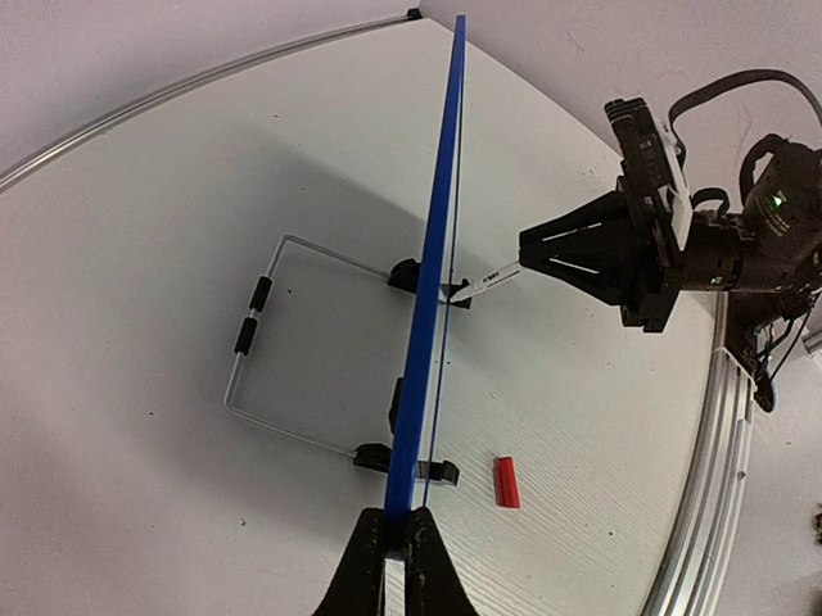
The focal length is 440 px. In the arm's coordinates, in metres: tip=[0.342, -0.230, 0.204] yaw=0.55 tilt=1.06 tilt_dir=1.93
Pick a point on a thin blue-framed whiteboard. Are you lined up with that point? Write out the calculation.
Thin blue-framed whiteboard: pixel (424, 324)
Spot straight below the gripper: (305, 541)
Error right in the image ≈ 0.001 m
Error up in the image ≈ 0.046 m
Image right, in the arm's axes = (cos(yaw), sin(yaw)) = (cos(0.55), sin(0.55)) = (0.853, 0.523)
Image up, in the arm's axes = (-sin(yaw), cos(yaw)) = (-0.523, 0.853)
Move = error right × image right + error up × image up = 0.001 × (0.853, 0.523) + 0.046 × (-0.523, 0.853) = (-0.023, 0.040) m
Target = tip + move = (0.342, -0.230) + (-0.023, 0.040) = (0.319, -0.190) m
Length of the move = √((-0.023)² + 0.040²) = 0.046 m
Lined up (within 0.02 m)? 0.046 ≥ 0.02, so no
